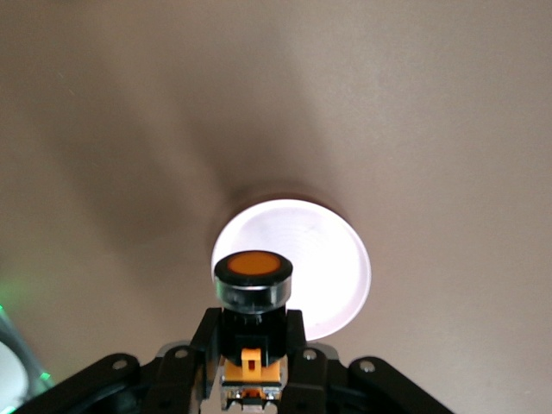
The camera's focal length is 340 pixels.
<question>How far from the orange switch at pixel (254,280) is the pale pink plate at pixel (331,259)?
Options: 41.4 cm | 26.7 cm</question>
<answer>26.7 cm</answer>
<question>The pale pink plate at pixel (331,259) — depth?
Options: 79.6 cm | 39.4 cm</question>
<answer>39.4 cm</answer>
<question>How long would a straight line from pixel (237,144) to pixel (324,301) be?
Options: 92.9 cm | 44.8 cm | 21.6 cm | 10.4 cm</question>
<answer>21.6 cm</answer>
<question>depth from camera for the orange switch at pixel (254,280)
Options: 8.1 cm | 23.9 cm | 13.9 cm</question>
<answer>13.9 cm</answer>
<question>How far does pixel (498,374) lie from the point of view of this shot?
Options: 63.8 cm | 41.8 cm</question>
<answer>41.8 cm</answer>
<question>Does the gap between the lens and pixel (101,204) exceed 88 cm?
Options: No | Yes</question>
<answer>No</answer>
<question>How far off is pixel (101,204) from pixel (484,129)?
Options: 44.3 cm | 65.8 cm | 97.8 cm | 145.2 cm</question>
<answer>44.3 cm</answer>
